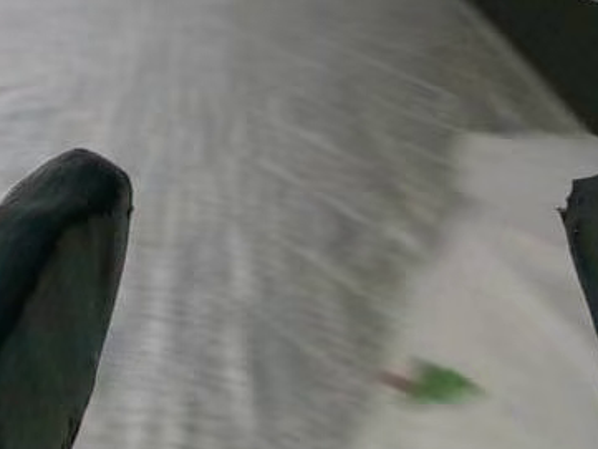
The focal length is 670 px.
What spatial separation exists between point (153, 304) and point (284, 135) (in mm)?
322

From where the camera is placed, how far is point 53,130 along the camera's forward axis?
0.785 m

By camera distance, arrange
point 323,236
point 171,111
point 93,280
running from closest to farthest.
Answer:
point 93,280, point 323,236, point 171,111

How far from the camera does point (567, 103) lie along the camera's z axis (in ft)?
3.267

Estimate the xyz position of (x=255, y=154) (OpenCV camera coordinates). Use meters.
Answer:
(-0.051, -0.083, 0.800)

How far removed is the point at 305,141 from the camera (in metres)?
0.838

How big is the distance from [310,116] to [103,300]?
810 millimetres

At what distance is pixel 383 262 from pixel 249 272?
13.7 centimetres

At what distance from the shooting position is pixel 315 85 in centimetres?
95.6

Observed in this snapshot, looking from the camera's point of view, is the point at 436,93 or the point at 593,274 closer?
the point at 593,274

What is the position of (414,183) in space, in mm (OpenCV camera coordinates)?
(136, -49, 798)

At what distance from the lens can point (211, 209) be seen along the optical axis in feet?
2.323

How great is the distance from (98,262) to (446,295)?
0.412 m

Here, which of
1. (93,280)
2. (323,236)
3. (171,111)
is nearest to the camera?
(93,280)

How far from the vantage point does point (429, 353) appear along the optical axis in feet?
1.432

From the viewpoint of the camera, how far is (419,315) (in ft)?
1.564

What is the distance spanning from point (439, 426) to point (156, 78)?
66.7cm

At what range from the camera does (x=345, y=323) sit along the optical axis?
612 mm

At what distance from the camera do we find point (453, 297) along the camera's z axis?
47.3 cm

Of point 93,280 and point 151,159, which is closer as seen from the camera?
point 93,280

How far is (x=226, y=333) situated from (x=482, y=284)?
22.6cm

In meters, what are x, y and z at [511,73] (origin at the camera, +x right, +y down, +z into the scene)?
(0.341, -0.242, 1.072)
